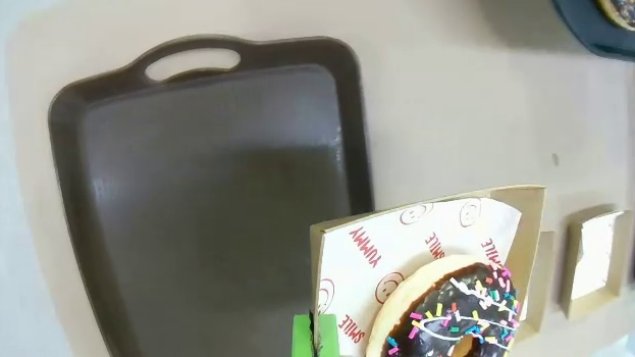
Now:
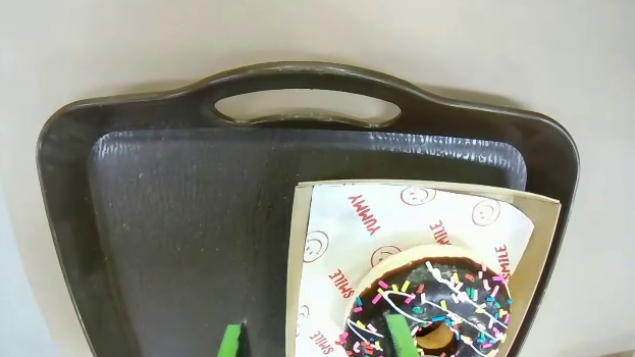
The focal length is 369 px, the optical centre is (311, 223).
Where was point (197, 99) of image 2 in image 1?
[135, 69]
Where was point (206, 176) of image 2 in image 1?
[144, 118]
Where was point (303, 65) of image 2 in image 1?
[183, 38]
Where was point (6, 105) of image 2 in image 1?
[19, 101]
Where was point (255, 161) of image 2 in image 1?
[170, 103]
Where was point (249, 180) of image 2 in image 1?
[168, 115]
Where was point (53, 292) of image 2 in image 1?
[45, 232]
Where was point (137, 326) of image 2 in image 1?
[105, 241]
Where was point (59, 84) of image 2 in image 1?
[56, 81]
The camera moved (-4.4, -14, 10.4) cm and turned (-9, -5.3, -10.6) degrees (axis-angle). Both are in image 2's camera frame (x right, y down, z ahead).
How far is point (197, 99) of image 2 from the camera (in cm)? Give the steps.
In image 1: (135, 69)
Lens distortion: too large to triangulate
Depth ≈ 15.1 cm
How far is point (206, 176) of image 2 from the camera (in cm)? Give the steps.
In image 1: (144, 118)
Lens distortion: too large to triangulate
Depth ≈ 18.7 cm
